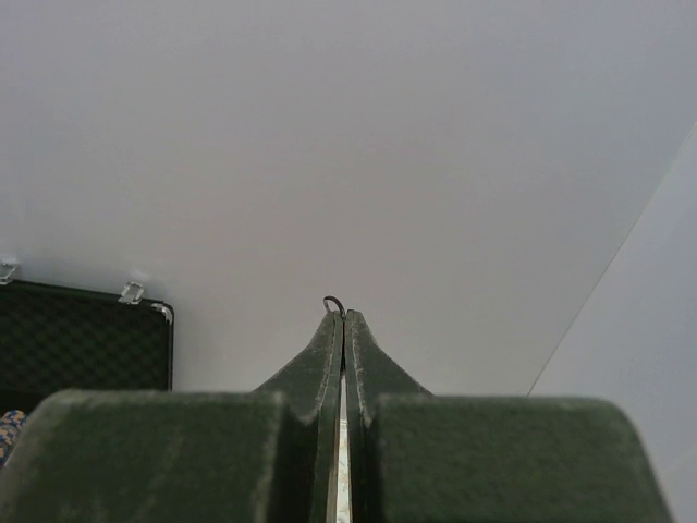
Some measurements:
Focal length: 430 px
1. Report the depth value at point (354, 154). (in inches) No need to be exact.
Roughly 21 inches
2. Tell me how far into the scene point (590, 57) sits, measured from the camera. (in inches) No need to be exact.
Roughly 18 inches
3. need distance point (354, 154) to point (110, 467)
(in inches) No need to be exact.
Roughly 21 inches
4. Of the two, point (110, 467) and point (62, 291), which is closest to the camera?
Point (110, 467)
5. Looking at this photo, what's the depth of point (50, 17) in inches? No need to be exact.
Roughly 18 inches
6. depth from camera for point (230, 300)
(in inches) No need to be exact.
Roughly 26 inches
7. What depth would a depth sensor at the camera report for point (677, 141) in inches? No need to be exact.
Roughly 20 inches
